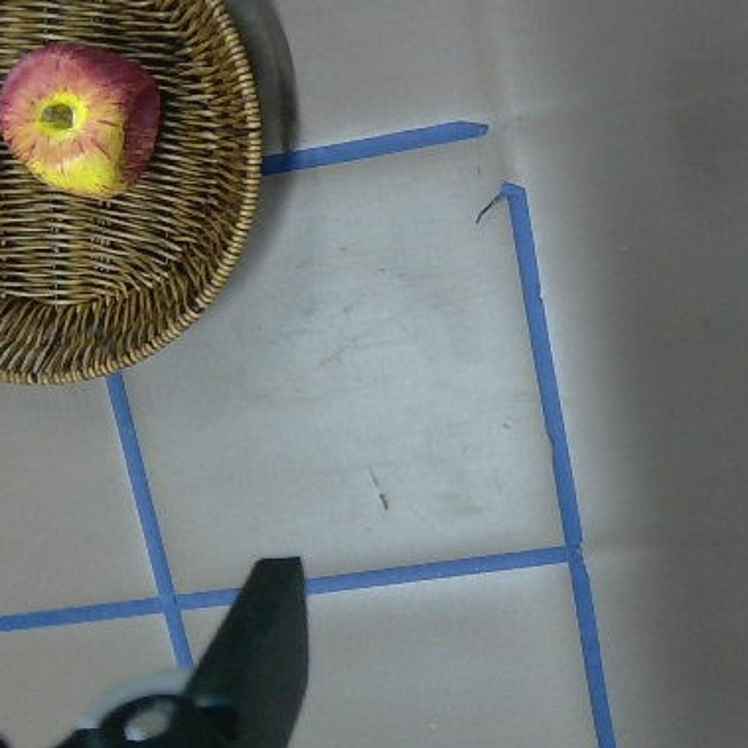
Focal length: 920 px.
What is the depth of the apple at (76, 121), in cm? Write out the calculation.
Actual span ≈ 6.6 cm
Opposite edges: (60, 188), (95, 48)
Span in the image = √((95 − 60)² + (188 − 48)²) = 144 px
Depth = focal length × actual span / span in the image = 920 × 6.6 / 144 = 42.2 cm
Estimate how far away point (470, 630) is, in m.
0.522
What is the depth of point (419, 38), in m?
0.462
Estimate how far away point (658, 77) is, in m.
0.458
